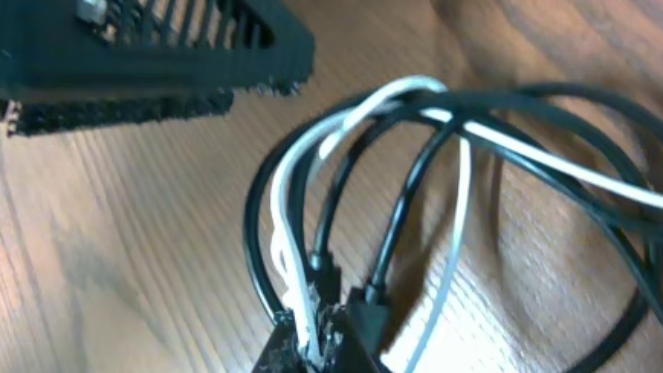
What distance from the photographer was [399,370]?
18.0 centimetres

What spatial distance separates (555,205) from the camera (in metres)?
0.162

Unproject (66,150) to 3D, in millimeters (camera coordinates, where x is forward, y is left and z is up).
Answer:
(294, 163, 22)

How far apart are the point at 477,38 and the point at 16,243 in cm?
30.0

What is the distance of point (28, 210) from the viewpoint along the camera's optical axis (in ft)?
1.005

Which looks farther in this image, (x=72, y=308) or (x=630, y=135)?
(x=72, y=308)

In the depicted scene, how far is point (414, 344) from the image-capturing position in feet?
0.584

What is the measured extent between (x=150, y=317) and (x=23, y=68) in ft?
0.582

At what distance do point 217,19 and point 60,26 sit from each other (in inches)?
1.67

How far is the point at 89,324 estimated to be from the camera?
0.263 meters

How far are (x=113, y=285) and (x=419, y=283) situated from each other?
0.548ft

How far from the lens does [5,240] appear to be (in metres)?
0.315

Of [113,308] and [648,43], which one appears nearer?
[648,43]

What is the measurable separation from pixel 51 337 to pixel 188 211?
12.6cm

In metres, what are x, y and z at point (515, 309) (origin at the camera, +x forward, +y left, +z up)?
(0.164, -0.059, -0.040)

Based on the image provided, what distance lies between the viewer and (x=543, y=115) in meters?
0.159

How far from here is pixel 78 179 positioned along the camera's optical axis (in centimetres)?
28.4

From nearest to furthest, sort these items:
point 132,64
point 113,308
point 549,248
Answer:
point 132,64 → point 549,248 → point 113,308

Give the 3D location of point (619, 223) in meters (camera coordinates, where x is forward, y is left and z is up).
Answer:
(0.146, -0.082, -0.011)

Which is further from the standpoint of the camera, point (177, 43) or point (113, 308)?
point (113, 308)

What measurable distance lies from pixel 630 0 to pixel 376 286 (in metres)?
0.124

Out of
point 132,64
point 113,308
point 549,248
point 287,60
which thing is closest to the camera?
point 132,64

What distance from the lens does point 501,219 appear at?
17.0 cm
